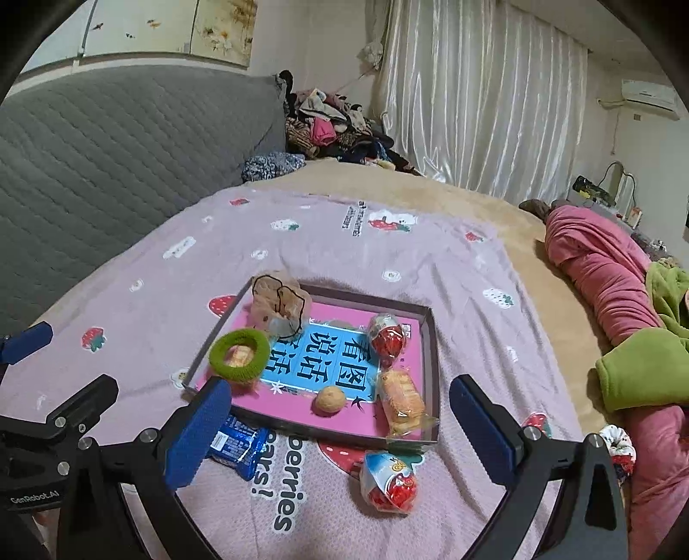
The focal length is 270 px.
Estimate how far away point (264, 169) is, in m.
1.06
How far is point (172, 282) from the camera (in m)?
0.43
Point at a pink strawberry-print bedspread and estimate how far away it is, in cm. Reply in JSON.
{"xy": [430, 241], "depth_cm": 63.4}
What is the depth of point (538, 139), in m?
1.71
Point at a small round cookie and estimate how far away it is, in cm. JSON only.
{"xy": [329, 400], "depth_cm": 27.6}
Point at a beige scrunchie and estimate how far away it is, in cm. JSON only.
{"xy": [279, 301], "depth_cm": 38.7}
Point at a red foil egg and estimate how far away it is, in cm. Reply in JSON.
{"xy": [388, 341], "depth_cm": 32.9}
